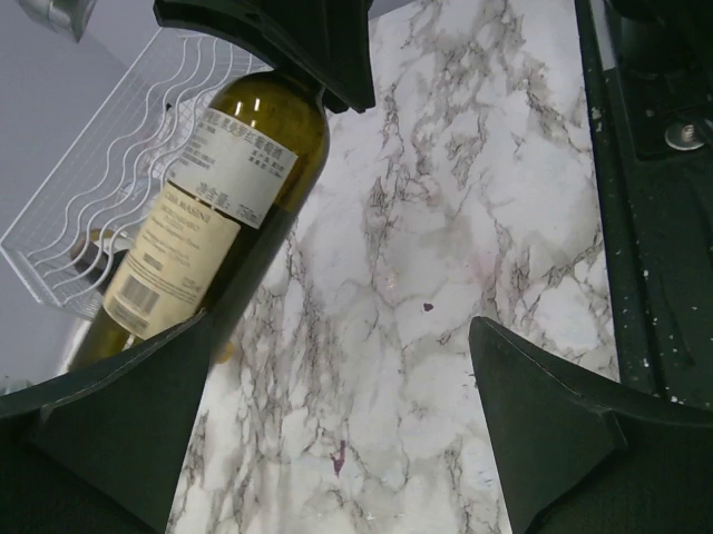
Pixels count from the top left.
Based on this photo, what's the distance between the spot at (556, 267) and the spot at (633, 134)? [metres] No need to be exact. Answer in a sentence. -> Taking depth into account, the spot at (556, 267) and the spot at (633, 134) are 0.13 m apart.
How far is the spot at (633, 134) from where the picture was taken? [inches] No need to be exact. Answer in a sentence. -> Measured from the camera, the spot at (633, 134) is 14 in away.
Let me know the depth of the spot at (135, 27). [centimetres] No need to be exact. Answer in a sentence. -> The spot at (135, 27) sits 74 cm from the camera.
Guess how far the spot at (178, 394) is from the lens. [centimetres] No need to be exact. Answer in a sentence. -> The spot at (178, 394) sits 12 cm from the camera.
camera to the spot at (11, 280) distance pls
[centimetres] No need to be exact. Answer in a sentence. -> The range from the camera to the spot at (11, 280) is 61 cm.
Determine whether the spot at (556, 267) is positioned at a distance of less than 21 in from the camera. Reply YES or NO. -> YES
